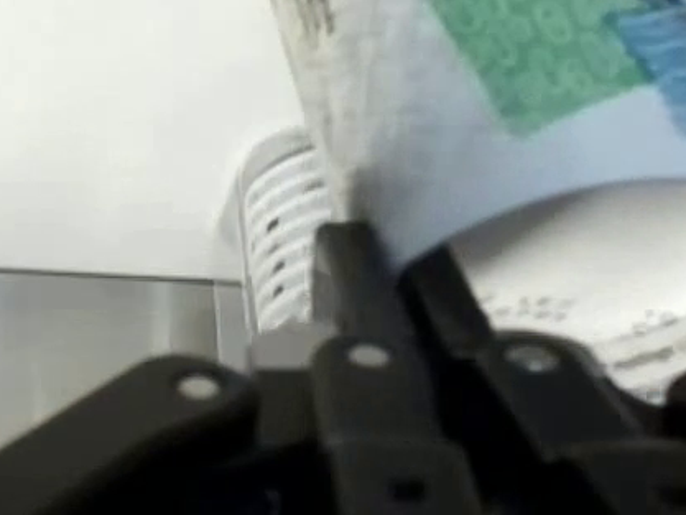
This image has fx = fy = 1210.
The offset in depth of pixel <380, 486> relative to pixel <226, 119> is -368 millimeters.
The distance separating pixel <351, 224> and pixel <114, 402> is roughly 59 millimeters.
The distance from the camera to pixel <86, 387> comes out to 515 millimeters.
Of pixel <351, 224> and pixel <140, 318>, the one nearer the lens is pixel <351, 224>.
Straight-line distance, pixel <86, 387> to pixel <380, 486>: 430 millimeters.
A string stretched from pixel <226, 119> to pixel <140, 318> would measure 120 millimeters.
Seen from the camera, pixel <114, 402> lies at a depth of 117 millimeters.
